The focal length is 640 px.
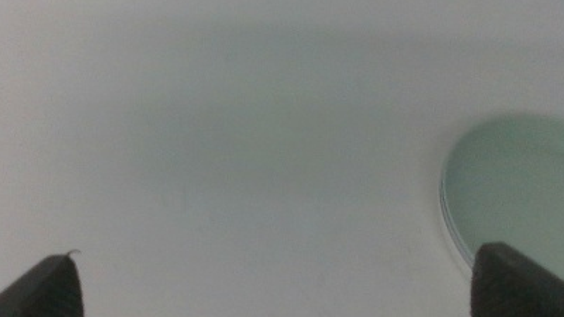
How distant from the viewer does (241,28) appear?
0.562 metres

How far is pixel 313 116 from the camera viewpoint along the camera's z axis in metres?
0.513

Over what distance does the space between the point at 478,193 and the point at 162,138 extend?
241mm

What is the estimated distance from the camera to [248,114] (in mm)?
501

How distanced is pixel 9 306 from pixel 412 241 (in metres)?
0.386

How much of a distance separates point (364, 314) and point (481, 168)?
165 millimetres

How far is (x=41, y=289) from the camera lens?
99 millimetres

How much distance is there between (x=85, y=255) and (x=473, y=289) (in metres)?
0.330

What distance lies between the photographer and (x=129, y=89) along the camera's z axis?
19.47 inches

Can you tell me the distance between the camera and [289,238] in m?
0.440

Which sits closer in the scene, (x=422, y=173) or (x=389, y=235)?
(x=389, y=235)

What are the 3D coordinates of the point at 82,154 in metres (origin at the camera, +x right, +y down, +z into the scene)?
(-0.142, -0.003, 0.450)

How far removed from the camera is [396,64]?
57.0cm

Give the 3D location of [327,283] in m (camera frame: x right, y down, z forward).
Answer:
(0.030, 0.082, 0.424)

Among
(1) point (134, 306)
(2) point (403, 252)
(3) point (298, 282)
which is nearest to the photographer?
(1) point (134, 306)

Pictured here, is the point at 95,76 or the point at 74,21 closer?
the point at 95,76

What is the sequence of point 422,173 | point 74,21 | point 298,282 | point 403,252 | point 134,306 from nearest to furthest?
point 134,306 → point 298,282 → point 403,252 → point 422,173 → point 74,21

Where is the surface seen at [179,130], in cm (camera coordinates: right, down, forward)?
(-7.7, -2.1, 47.9)

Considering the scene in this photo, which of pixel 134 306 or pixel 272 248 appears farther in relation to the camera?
pixel 272 248

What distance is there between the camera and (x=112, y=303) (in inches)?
15.36

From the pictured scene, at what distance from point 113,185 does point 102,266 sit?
6.2 centimetres

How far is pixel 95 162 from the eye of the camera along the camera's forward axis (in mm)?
448
